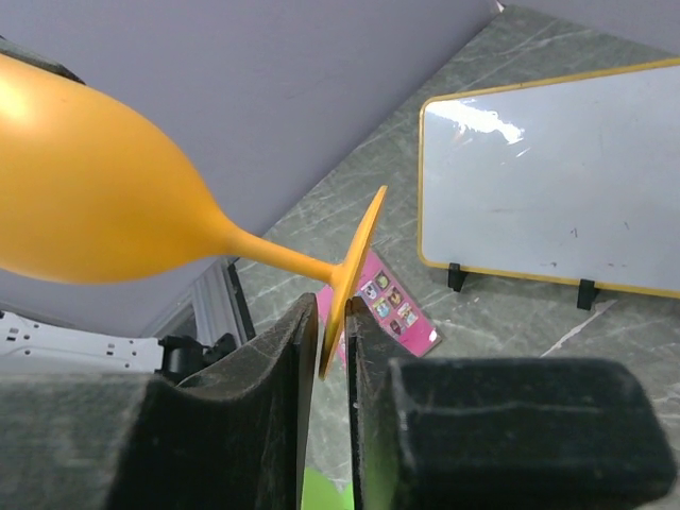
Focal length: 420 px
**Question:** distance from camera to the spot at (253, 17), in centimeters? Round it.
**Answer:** 63

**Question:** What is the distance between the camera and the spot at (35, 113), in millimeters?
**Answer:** 133

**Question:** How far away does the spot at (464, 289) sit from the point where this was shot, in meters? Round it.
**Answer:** 0.53

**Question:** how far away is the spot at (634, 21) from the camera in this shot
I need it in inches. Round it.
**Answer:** 21

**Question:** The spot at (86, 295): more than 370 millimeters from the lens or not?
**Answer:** Yes

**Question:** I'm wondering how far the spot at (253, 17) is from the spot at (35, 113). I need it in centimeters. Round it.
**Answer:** 58

